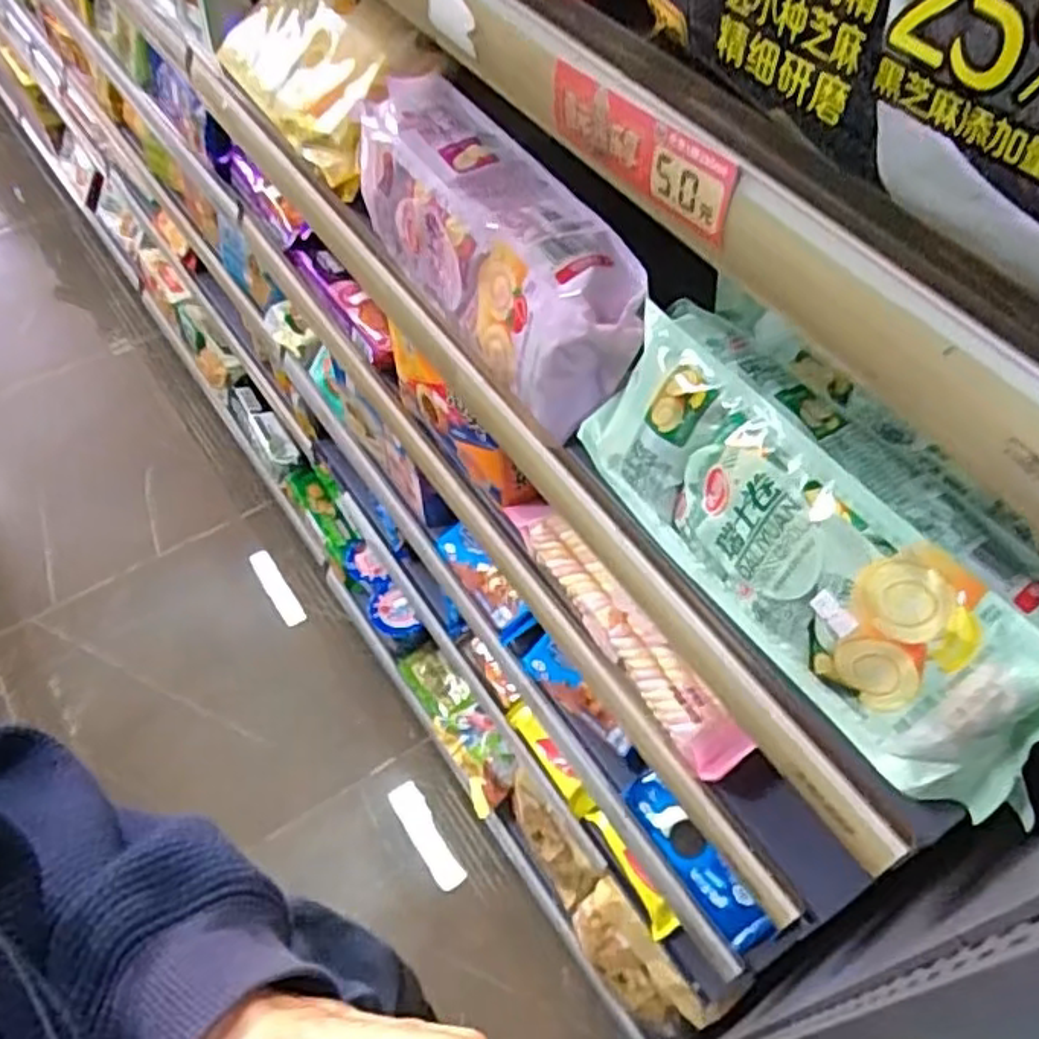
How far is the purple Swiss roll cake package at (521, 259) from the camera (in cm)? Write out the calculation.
Edges: (365, 105), (624, 380)
Real size ≈ 24.6 cm
Size in the image = sqrt((624 - 365)^2 + (380 - 105)^2) = 378 px
Focal length ≈ 860 px
Depth = focal length * real size / size in the image = 860 * 24.6 / 378 = 56.0 cm
